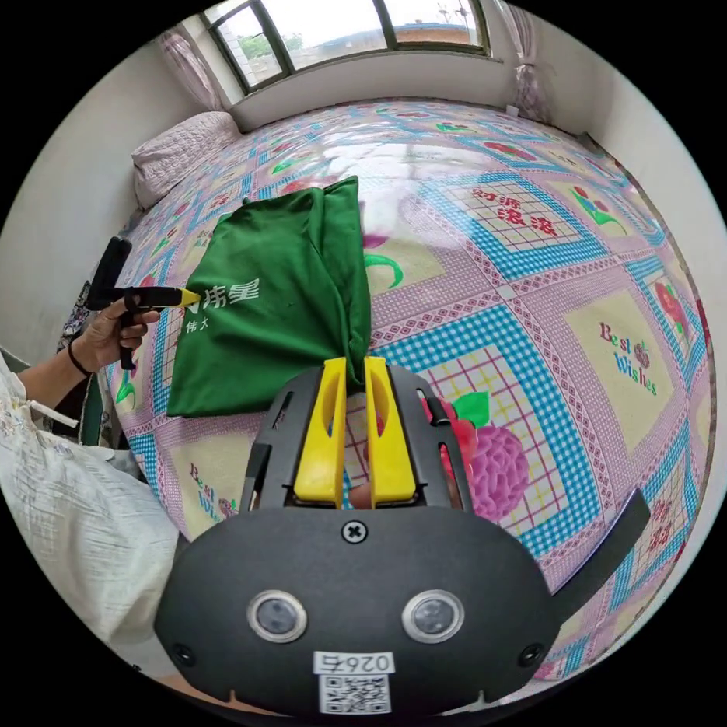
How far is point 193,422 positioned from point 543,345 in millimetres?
496

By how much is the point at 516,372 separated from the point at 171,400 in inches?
18.84

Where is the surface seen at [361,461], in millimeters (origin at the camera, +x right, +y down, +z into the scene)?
(-3, 100, 210)

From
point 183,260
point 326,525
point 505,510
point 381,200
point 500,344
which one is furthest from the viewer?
point 183,260

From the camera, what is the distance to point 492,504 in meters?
0.170

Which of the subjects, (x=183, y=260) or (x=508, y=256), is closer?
(x=508, y=256)

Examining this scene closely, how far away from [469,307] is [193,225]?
2.971ft

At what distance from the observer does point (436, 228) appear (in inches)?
11.47

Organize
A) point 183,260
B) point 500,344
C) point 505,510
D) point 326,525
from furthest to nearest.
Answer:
1. point 183,260
2. point 500,344
3. point 505,510
4. point 326,525

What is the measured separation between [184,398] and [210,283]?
0.629ft

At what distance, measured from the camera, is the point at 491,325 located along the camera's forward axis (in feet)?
0.746

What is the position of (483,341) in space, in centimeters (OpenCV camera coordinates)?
(13.5, -2.5, 22.4)

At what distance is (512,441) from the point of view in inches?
7.28

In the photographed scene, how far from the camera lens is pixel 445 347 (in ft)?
0.759

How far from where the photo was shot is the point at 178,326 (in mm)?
347

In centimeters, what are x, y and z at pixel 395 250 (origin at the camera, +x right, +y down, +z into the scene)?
(4.6, -16.3, 29.1)

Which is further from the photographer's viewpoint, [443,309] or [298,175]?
[298,175]

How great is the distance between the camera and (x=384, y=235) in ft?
1.000

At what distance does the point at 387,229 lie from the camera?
30.9 cm

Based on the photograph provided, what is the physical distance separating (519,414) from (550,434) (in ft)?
0.153

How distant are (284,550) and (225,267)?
404 mm

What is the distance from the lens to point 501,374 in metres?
0.208
